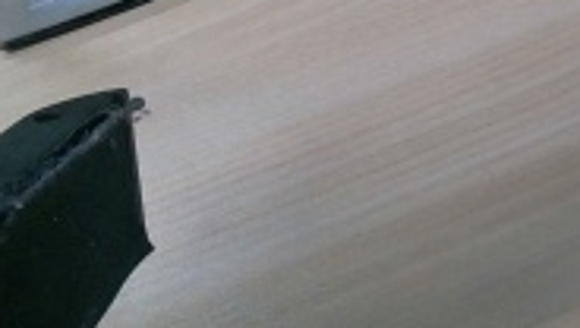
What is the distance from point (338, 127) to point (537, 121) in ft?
0.140

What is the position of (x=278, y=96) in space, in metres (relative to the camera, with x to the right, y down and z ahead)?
(-0.002, -0.015, 0.154)

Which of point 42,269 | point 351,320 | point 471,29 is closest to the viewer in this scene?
point 42,269

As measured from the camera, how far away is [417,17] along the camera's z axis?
0.514 feet

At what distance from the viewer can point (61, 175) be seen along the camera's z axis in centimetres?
7.9

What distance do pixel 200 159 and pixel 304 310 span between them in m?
0.040

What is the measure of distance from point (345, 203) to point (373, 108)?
23mm

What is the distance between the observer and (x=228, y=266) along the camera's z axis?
0.140 metres

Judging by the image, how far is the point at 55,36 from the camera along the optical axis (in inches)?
6.84

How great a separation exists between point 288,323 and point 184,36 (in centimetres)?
7.3

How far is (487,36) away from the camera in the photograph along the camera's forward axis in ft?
0.496

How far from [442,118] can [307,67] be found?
0.033m

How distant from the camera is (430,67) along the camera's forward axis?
0.150 metres

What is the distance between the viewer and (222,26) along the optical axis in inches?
6.53

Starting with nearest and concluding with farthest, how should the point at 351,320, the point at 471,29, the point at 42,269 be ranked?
the point at 42,269 → the point at 351,320 → the point at 471,29

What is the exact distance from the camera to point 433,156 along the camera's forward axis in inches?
5.55

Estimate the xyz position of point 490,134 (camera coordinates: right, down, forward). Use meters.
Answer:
(0.042, -0.006, 0.140)

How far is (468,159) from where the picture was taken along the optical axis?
13.9cm

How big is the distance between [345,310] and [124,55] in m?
0.081

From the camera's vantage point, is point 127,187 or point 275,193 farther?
point 275,193

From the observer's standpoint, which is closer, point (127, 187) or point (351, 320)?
point (127, 187)

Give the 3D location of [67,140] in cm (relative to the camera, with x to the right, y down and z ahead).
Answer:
(-2.4, -0.3, 8.2)
